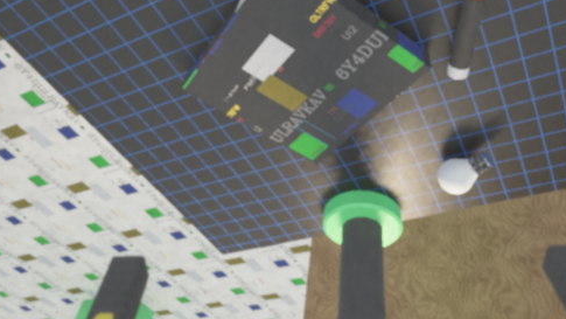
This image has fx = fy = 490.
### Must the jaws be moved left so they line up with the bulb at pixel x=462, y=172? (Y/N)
N

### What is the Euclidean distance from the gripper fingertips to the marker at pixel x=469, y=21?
29.8 cm

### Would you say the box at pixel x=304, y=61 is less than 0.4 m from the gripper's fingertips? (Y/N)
Y

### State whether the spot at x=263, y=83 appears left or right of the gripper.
Left

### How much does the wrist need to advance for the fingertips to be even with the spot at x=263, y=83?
29.7 cm

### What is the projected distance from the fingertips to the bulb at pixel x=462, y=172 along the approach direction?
29.2 cm

